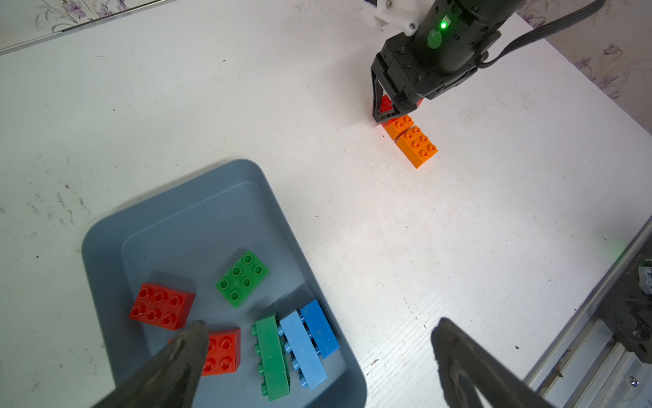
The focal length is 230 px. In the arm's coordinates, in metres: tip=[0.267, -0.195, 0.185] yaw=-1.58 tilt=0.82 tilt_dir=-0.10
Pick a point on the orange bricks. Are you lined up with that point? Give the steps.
Orange bricks: at (416, 145)
Where the gripper would land if lowered vertically: (308, 306)
Gap right in the image ≈ 0.150 m
Gap up in the image ≈ 0.193 m
Image right, in the arm's axes = (cos(yaw), sin(yaw)) = (cos(-1.58), sin(-1.58)) = (-0.009, -1.000)
Image up, in the arm's axes = (-sin(yaw), cos(yaw)) = (1.000, -0.009)
Move = gap right · image right + gap up · image up = 0.150 · (-0.009, -1.000) + 0.193 · (1.000, -0.009) = (0.192, -0.152) m
Goal = tip + move = (0.267, -0.195) + (0.192, -0.152) = (0.459, -0.347) m
Distance to move = √(0.192² + (-0.152)²) = 0.245 m
Lined up (within 0.02 m)? 0.245 ≥ 0.02, so no
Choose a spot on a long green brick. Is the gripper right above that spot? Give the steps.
Long green brick: at (271, 357)
Where the gripper would land if lowered vertically: (308, 306)
Gap right in the image ≈ -0.033 m
Gap up in the image ≈ -0.040 m
Image right, in the arm's axes = (cos(yaw), sin(yaw)) = (cos(-1.58), sin(-1.58)) = (-0.009, -1.000)
Image up, in the arm's axes = (-sin(yaw), cos(yaw)) = (1.000, -0.009)
Move = gap right · image right + gap up · image up = -0.033 · (-0.009, -1.000) + (-0.040) · (1.000, -0.009) = (-0.040, 0.033) m
Goal = tip + move = (0.267, -0.195) + (-0.040, 0.033) = (0.227, -0.162) m
Distance to move = √((-0.040)² + 0.033²) = 0.052 m
Lined up (within 0.02 m)? 0.052 ≥ 0.02, so no
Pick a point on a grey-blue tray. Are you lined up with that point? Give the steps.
Grey-blue tray: at (183, 218)
Where the gripper would land if lowered vertically: (308, 306)
Gap right in the image ≈ -0.150 m
Gap up in the image ≈ 0.090 m
Image right, in the arm's axes = (cos(yaw), sin(yaw)) = (cos(-1.58), sin(-1.58)) = (-0.009, -1.000)
Image up, in the arm's axes = (-sin(yaw), cos(yaw)) = (1.000, -0.009)
Move = gap right · image right + gap up · image up = -0.150 · (-0.009, -1.000) + 0.090 · (1.000, -0.009) = (0.091, 0.149) m
Goal = tip + move = (0.267, -0.195) + (0.091, 0.149) = (0.358, -0.046) m
Distance to move = √(0.091² + 0.149²) = 0.175 m
Lined up (within 0.02 m)? 0.175 ≥ 0.02, so no
